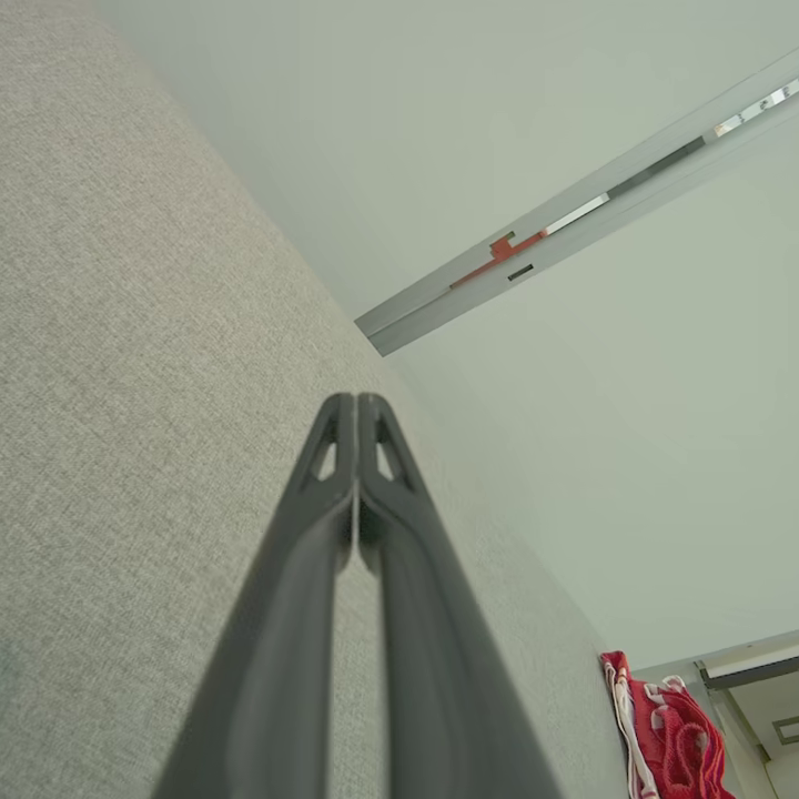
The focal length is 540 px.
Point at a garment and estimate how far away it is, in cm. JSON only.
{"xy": [671, 736], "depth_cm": 51.8}
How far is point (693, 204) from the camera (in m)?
0.649
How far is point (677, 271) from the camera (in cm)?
69.3
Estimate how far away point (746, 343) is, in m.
0.730
